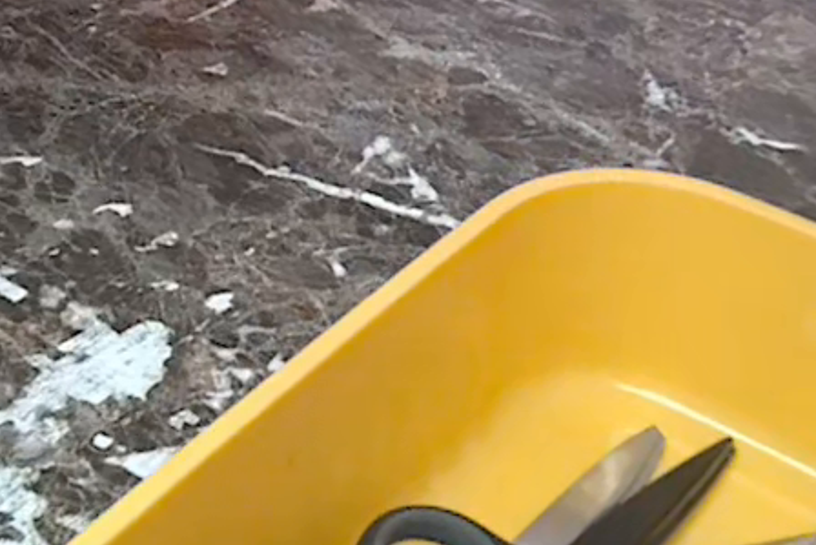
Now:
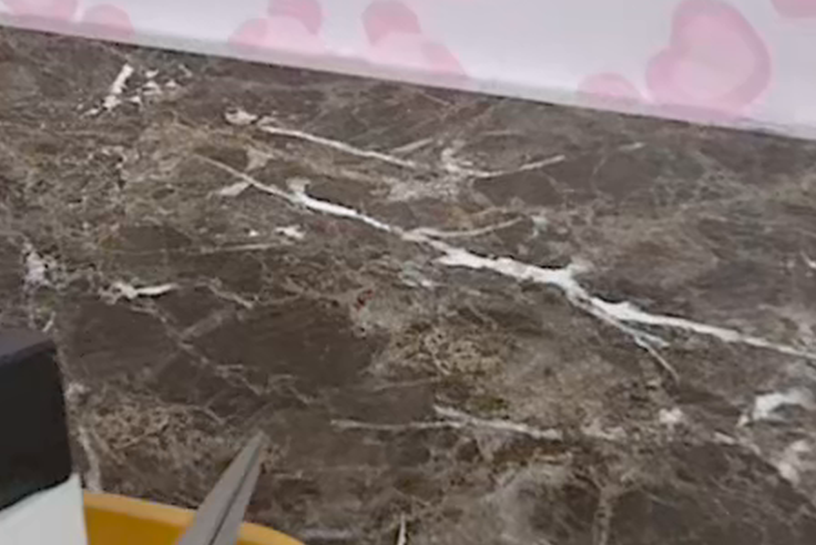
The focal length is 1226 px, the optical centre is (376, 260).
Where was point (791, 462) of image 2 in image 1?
out of view
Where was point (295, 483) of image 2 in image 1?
out of view
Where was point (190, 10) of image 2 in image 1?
out of view
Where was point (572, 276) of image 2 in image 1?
out of view
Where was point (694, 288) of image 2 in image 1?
out of view
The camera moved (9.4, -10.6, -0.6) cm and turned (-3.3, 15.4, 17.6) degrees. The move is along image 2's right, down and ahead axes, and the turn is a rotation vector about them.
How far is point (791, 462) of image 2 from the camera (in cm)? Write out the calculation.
Same point in image 1: out of view, so can't triangulate
Depth ≈ 42.2 cm
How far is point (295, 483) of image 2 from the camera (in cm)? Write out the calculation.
Same point in image 1: out of view, so can't triangulate
Depth ≈ 42.4 cm
